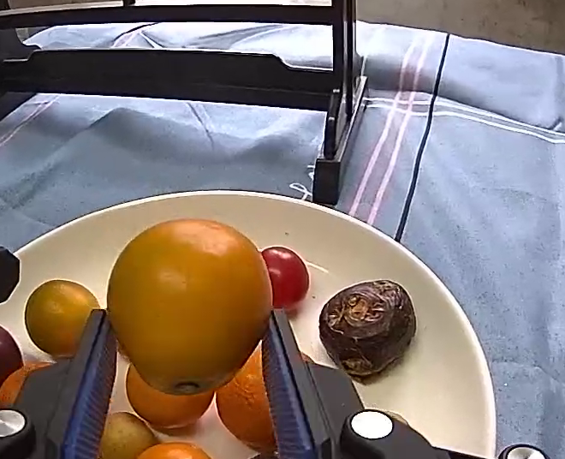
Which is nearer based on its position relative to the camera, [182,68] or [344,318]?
[344,318]

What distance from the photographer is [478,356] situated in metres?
0.206

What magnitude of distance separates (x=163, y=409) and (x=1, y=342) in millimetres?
81

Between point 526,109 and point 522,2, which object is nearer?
point 526,109

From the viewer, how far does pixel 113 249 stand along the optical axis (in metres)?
0.283

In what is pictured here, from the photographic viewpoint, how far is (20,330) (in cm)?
24.6

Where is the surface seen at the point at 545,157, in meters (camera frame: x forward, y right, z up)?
(0.370, 0.206, 0.051)

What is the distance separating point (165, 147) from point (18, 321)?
0.651 ft

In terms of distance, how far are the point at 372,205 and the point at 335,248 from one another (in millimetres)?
75

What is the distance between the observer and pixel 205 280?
0.335 ft

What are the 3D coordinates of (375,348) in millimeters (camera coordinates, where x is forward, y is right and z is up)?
(220, 41, -51)

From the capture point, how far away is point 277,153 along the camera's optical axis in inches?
15.42

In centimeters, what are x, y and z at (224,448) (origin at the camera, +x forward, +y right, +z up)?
(20.9, -2.2, -9.2)

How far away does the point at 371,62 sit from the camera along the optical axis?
18.70 inches

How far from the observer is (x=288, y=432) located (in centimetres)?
9.1

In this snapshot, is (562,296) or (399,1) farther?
(399,1)

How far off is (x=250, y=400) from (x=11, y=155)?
321 millimetres

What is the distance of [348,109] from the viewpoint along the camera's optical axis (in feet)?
1.219

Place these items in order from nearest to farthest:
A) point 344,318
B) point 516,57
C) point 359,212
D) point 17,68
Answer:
1. point 344,318
2. point 359,212
3. point 17,68
4. point 516,57

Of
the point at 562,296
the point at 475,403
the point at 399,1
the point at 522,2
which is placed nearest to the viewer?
the point at 475,403

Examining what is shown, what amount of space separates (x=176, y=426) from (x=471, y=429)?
0.385 feet

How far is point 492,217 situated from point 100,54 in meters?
0.336

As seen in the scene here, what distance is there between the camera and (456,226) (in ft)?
1.051
